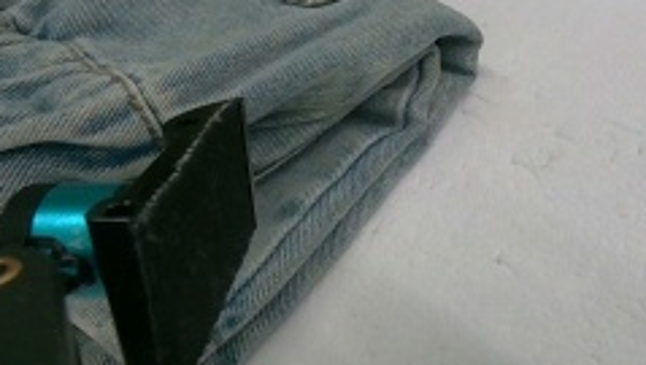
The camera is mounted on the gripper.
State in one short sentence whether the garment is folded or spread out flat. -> The garment is folded into layers.
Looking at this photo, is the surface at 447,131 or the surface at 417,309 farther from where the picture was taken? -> The surface at 447,131.
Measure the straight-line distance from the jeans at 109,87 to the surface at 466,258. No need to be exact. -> 10 cm.
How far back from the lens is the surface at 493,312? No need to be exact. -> 15 cm.
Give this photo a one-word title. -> Denim
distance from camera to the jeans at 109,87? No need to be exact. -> 15 cm.
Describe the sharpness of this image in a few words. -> Slightly soft and low-resolution.
